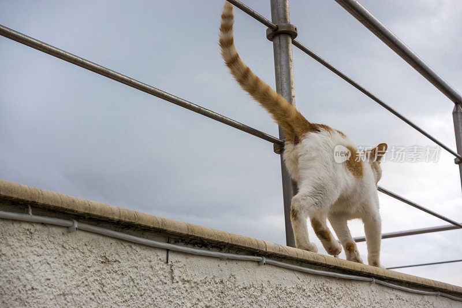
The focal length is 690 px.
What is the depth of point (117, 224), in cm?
106.3
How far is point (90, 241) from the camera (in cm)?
103.9
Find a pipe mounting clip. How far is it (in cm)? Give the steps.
Location: (282, 30)
Opposite edges: (266, 33), (296, 29)
Apparent span = √((296 − 266)² + (33 − 29)²) = 30 px
Physical span ≈ 7.0 cm
Depth = focal length × physical span ÷ apparent span = 690 × 7.0 ÷ 30 = 161.0 cm
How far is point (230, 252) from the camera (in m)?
1.172
